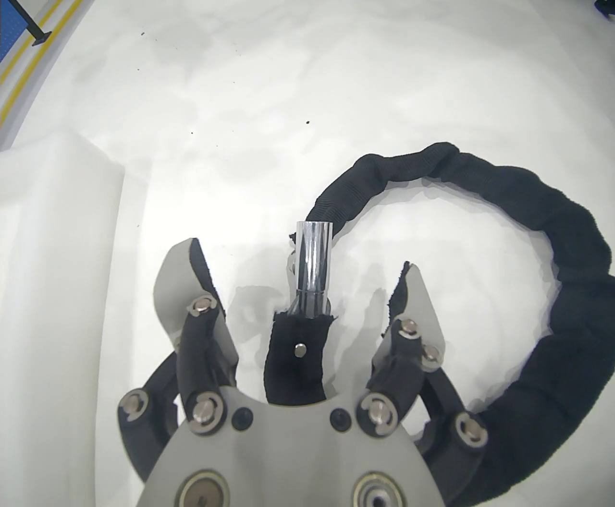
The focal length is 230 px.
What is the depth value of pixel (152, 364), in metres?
About 0.140 m.

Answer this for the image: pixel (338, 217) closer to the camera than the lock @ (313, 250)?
No.

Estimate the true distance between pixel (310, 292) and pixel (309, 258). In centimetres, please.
About 1.7 cm.

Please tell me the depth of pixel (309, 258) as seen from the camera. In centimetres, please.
About 11.3 cm.

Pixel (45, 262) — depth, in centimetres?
About 12.2 cm.

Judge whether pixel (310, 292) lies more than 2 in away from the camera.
Yes.

